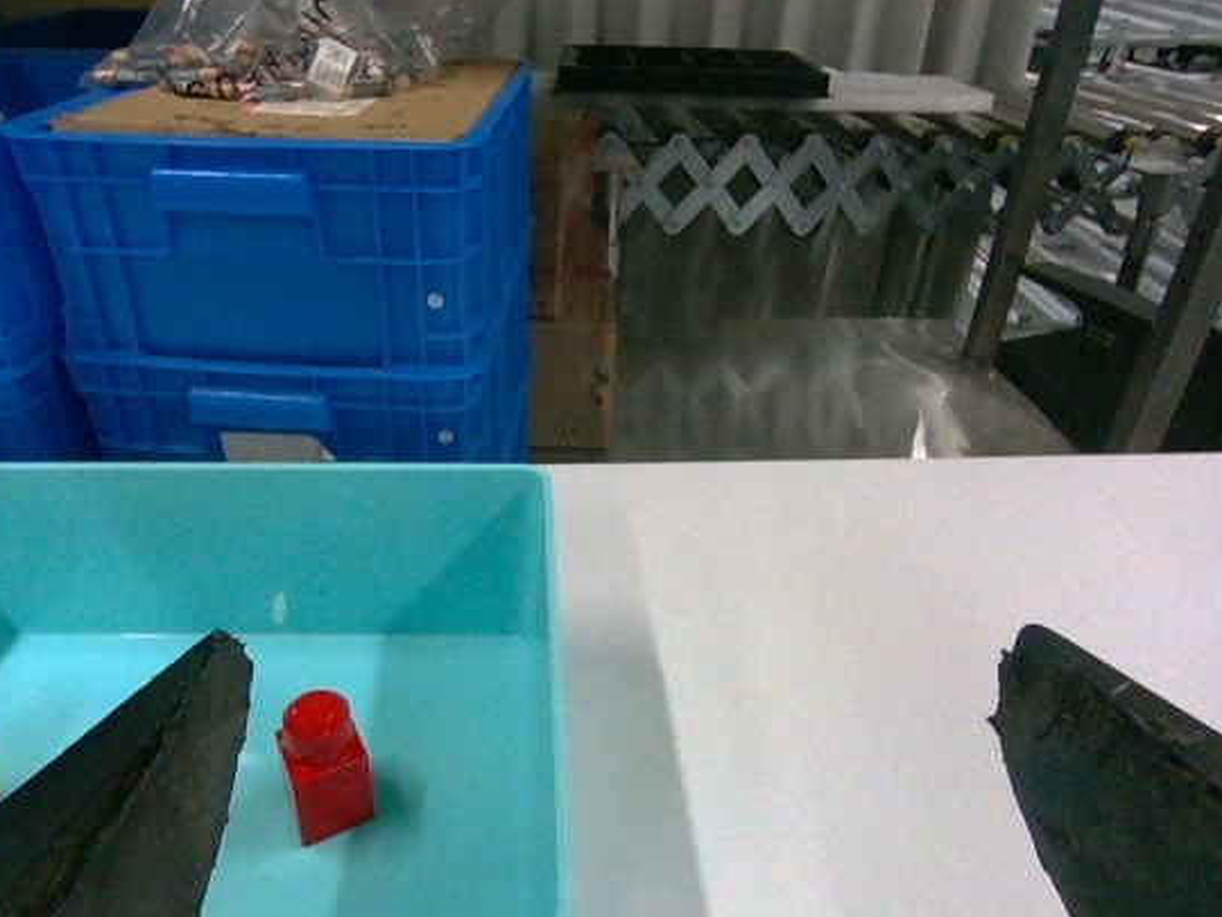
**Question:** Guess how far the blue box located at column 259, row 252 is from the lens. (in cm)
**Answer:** Approximately 62 centimetres

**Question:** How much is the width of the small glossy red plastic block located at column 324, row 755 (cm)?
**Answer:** Approximately 3 centimetres

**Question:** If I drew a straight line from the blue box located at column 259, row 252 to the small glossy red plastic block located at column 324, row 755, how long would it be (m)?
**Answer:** Approximately 0.38 metres

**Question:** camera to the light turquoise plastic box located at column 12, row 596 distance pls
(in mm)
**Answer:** Approximately 463 millimetres

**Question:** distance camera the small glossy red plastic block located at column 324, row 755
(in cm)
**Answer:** Approximately 35 centimetres

